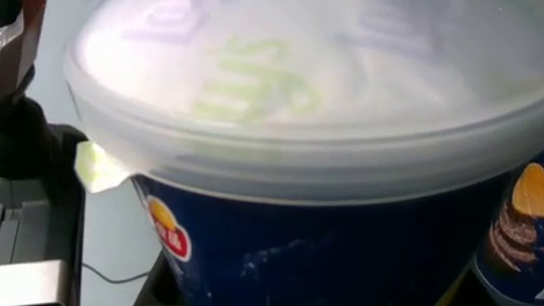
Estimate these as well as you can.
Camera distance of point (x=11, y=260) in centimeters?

43.5

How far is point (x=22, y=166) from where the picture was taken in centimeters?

48.9

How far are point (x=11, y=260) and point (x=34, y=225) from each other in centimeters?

4.5

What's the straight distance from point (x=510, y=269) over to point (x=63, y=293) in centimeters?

38.8

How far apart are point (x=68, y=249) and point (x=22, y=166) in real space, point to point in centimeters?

11.5

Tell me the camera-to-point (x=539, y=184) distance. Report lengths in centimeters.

26.8

